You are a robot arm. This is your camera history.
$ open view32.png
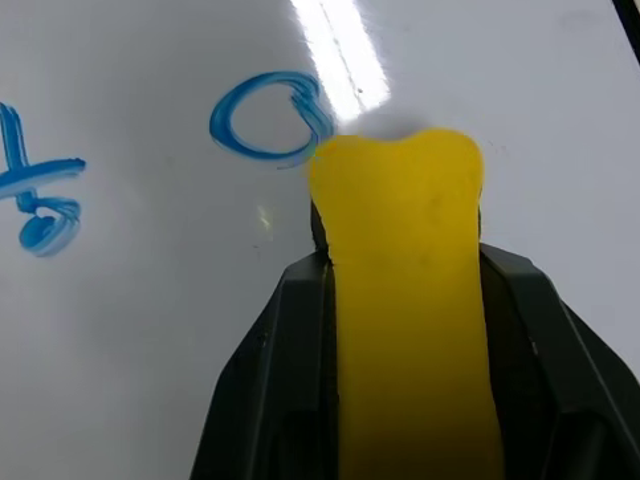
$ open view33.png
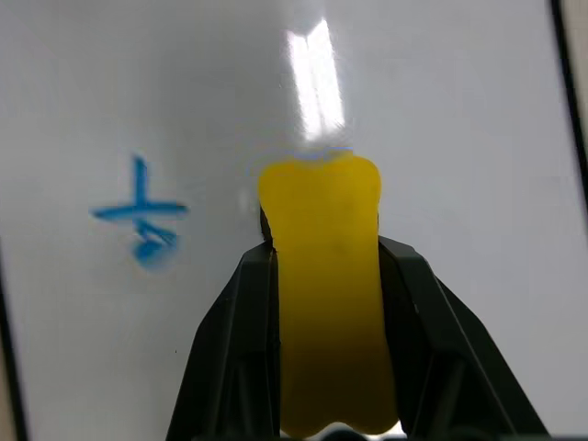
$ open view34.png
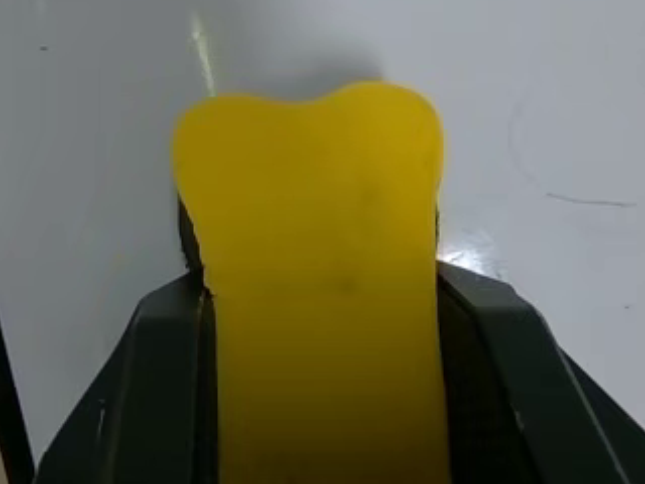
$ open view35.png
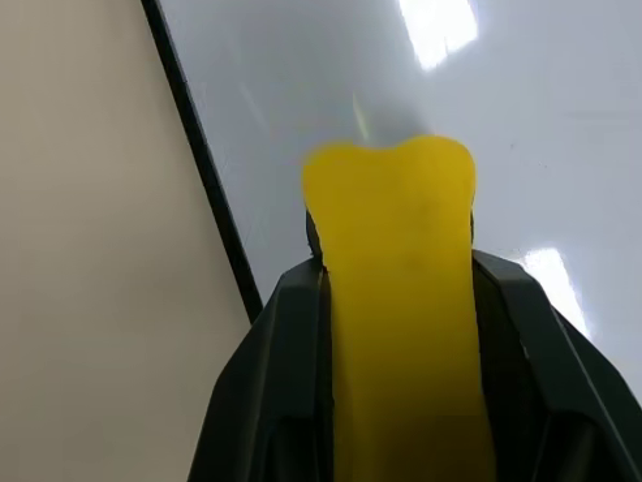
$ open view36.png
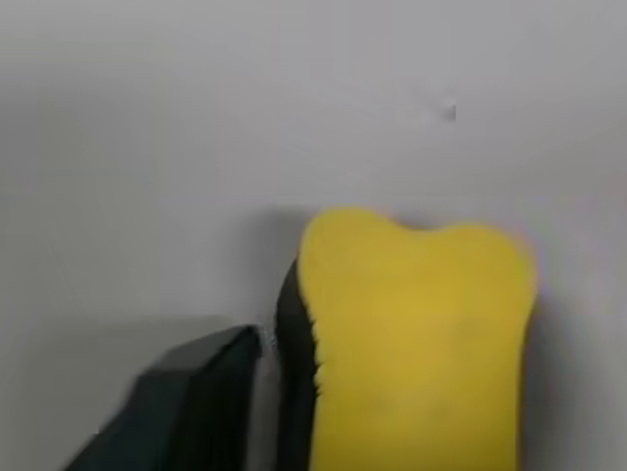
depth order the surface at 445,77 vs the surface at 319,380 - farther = the surface at 445,77
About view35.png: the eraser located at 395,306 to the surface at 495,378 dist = 2 centimeters
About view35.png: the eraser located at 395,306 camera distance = 8 centimeters
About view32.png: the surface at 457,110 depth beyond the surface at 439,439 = 4 centimeters
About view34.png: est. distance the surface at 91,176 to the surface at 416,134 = 4 centimeters
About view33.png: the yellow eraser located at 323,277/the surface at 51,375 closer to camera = the yellow eraser located at 323,277
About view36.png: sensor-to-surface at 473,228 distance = 11 centimeters
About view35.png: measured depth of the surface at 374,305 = 8 centimeters
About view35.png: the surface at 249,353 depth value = 7 centimeters
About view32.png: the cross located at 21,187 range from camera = 12 centimeters
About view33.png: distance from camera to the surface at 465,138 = 11 centimeters
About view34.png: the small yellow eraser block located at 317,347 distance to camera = 8 centimeters
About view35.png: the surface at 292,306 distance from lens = 8 centimeters
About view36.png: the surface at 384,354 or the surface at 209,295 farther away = the surface at 209,295
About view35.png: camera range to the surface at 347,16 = 12 centimeters
